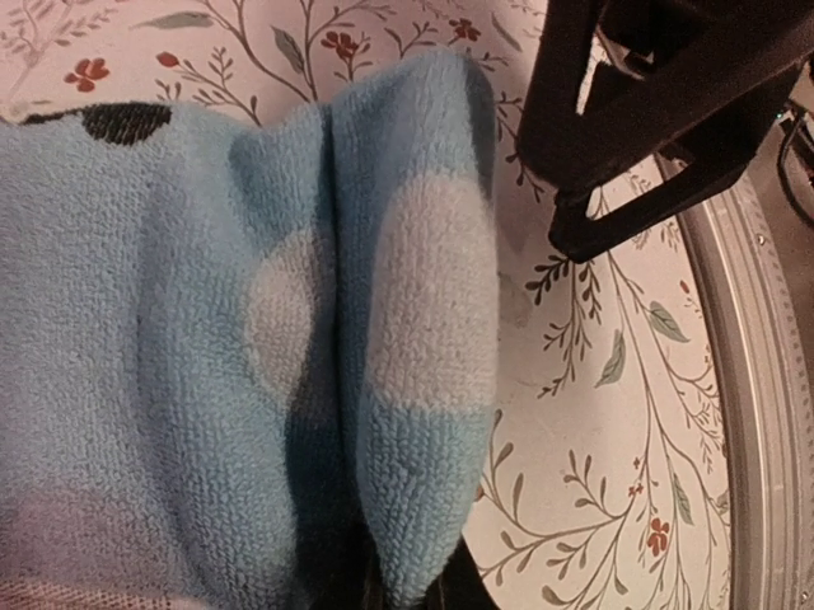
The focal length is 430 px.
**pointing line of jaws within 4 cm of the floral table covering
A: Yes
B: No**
B

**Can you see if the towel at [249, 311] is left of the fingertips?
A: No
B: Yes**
B

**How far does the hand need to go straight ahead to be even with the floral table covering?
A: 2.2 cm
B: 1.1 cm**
A

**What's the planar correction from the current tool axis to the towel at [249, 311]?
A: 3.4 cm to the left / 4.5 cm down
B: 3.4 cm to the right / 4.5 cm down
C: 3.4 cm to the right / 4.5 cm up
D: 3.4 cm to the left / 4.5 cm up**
D

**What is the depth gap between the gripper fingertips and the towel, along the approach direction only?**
1.8 cm

